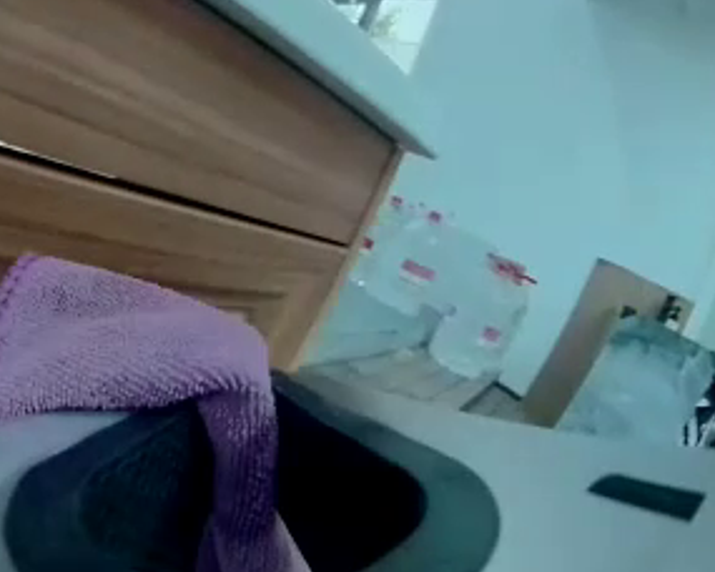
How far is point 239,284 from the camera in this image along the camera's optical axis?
18.8 cm

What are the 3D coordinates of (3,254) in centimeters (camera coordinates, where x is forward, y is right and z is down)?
(9.1, -11.4, -0.4)

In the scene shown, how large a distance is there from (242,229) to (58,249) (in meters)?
0.08

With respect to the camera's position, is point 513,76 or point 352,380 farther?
point 513,76

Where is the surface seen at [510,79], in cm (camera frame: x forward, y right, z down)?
(248.7, 116.2, -137.5)

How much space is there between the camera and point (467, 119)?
2.65m

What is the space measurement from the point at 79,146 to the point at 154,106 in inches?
1.18

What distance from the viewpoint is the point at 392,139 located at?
0.733 feet

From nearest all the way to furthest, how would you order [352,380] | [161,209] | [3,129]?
[3,129] → [161,209] → [352,380]

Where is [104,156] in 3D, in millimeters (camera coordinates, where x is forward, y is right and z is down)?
(101, -83, -41)

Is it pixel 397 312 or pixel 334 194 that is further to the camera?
pixel 397 312

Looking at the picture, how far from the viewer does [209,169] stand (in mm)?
137

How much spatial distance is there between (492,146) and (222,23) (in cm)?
278.0

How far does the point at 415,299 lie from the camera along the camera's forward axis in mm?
1968

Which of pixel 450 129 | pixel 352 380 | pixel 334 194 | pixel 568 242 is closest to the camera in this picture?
pixel 334 194

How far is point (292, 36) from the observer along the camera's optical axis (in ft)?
0.38

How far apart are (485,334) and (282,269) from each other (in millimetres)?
1744

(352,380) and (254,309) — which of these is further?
(352,380)

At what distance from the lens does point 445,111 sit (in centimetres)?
272.0

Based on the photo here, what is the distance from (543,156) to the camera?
241.4cm

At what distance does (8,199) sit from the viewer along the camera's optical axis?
0.273ft

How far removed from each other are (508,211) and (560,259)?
1.454ft

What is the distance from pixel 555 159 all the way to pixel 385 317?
63.49 inches
